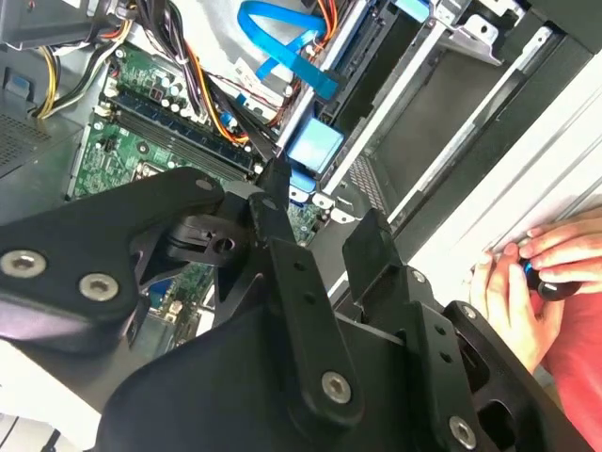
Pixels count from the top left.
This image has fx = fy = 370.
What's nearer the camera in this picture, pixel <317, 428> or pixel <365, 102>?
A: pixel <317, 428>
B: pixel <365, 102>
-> A: pixel <317, 428>
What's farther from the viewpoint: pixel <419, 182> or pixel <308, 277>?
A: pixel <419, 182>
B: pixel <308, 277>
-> A: pixel <419, 182>
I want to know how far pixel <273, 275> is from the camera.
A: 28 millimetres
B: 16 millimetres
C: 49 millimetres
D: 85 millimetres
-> D: 85 millimetres
